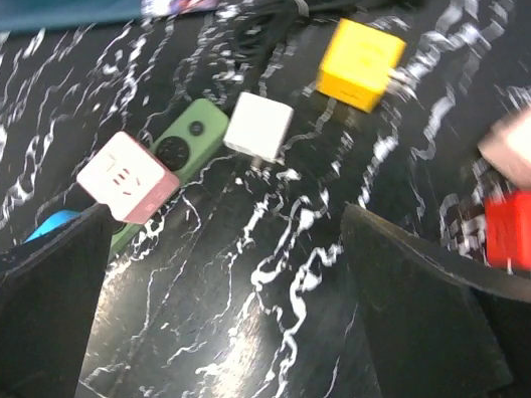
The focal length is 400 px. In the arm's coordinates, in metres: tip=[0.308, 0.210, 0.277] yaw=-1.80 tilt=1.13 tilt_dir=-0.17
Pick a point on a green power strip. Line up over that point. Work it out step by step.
Green power strip: pixel (192, 139)
Going straight down, the gripper lands at: (261, 246)
Error right in the image ≈ -0.066 m
Error up in the image ≈ 0.107 m
Image right, in the arm's axes = (cos(yaw), sin(yaw)) = (cos(-1.80), sin(-1.80)) = (-0.227, -0.974)
Image up, in the arm's axes = (-sin(yaw), cos(yaw)) = (0.974, -0.227)
Move = error right * image right + error up * image up = -0.066 * (-0.227, -0.974) + 0.107 * (0.974, -0.227) = (0.119, 0.040) m
New position = tip + move = (0.308, 0.210) + (0.119, 0.040) = (0.427, 0.250) m
Distance to move = sqrt(0.119^2 + 0.040^2) = 0.126 m
Lined up before the move (within 0.02 m)? 0.126 >= 0.02, so no
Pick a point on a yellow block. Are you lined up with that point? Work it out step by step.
Yellow block: pixel (362, 55)
Going straight down, the gripper lands at: (261, 246)
Error right in the image ≈ 0.104 m
Error up in the image ≈ 0.172 m
Image right, in the arm's axes = (cos(yaw), sin(yaw)) = (cos(-1.80), sin(-1.80)) = (-0.227, -0.974)
Image up, in the arm's axes = (-sin(yaw), cos(yaw)) = (0.974, -0.227)
Move = error right * image right + error up * image up = 0.104 * (-0.227, -0.974) + 0.172 * (0.974, -0.227) = (0.144, -0.140) m
New position = tip + move = (0.308, 0.210) + (0.144, -0.140) = (0.452, 0.070) m
Distance to move = sqrt(0.144^2 + (-0.140)^2) = 0.201 m
Lined up (within 0.02 m)? 0.201 >= 0.02, so no
